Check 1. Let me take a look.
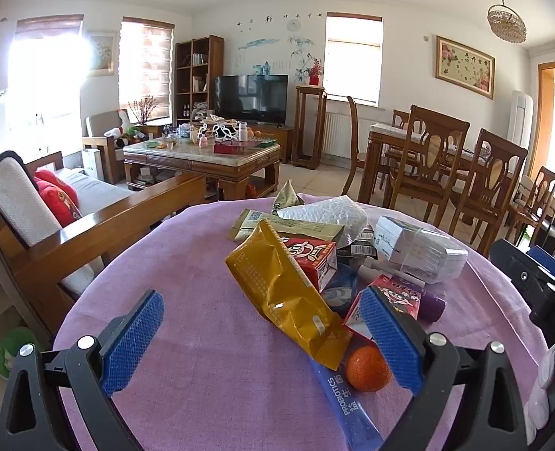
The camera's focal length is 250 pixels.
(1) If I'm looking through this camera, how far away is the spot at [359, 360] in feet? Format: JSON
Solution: {"value_ft": 0.5}
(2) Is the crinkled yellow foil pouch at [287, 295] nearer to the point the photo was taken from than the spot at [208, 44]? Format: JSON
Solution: {"value": true}
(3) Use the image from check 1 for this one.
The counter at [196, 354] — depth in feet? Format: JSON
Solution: {"value_ft": 0.6}
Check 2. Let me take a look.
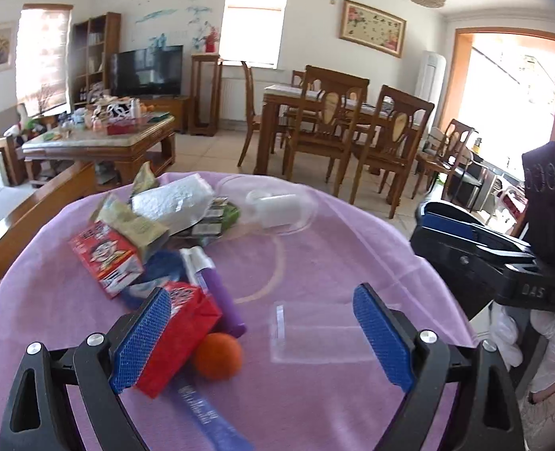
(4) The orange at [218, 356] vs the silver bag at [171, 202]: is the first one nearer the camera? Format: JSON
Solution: {"value": true}
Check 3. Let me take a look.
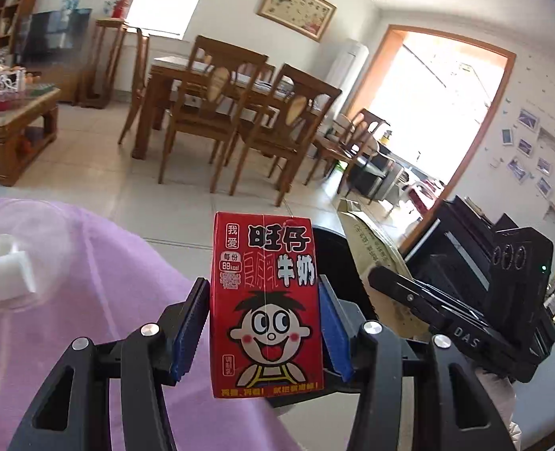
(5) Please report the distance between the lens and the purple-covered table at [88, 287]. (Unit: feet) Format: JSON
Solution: {"value_ft": 0.6}
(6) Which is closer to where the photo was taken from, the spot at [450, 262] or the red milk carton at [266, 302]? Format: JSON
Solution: {"value": "red milk carton at [266, 302]"}
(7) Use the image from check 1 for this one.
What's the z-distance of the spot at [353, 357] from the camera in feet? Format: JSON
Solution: {"value_ft": 0.5}
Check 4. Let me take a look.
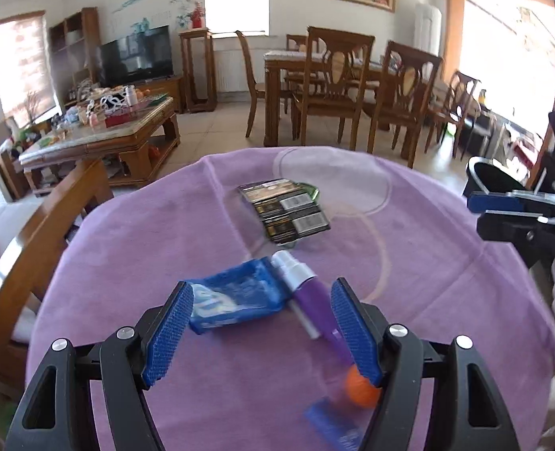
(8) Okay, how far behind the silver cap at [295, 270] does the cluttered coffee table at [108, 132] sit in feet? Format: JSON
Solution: {"value_ft": 3.5}
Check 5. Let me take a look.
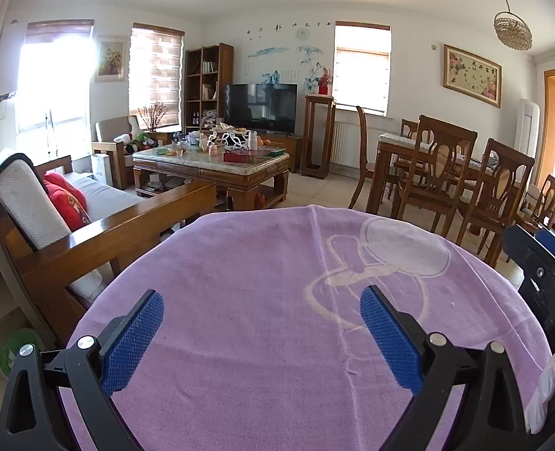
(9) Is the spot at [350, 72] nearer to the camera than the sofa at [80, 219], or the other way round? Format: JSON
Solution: {"value": "sofa at [80, 219]"}
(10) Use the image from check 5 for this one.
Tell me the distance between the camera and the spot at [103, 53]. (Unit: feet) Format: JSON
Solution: {"value_ft": 6.8}
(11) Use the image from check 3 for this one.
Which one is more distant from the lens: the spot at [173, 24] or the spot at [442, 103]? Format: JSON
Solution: {"value": "spot at [442, 103]"}
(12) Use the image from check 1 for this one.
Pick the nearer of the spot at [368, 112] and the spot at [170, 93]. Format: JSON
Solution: {"value": "spot at [368, 112]"}
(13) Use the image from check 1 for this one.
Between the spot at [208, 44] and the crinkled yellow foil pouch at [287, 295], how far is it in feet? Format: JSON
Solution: {"value_ft": 14.0}
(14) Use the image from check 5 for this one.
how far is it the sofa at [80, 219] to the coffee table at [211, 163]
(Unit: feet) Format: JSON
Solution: {"value_ft": 3.9}
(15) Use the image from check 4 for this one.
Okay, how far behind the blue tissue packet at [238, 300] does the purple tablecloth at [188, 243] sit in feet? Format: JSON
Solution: {"value_ft": 0.2}
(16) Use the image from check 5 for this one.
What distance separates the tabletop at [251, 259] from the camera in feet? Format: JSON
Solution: {"value_ft": 1.0}
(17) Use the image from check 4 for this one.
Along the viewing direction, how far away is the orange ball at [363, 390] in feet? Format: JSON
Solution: {"value_ft": 0.4}
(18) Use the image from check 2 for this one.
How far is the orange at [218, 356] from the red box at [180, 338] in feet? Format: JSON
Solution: {"value_ft": 0.1}
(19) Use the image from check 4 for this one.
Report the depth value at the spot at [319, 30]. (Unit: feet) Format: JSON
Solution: {"value_ft": 3.5}
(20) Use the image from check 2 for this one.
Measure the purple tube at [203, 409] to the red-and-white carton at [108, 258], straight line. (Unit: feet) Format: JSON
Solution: {"value_ft": 0.5}
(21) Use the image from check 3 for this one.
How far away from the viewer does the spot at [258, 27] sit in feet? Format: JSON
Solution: {"value_ft": 8.0}
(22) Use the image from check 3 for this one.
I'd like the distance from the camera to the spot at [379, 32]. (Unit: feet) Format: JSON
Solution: {"value_ft": 8.6}
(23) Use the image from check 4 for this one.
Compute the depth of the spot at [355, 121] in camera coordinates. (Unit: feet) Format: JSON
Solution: {"value_ft": 5.2}
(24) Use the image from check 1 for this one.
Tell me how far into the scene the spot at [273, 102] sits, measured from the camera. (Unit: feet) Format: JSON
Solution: {"value_ft": 10.6}
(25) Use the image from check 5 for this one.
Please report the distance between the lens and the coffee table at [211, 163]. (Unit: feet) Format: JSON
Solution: {"value_ft": 5.8}
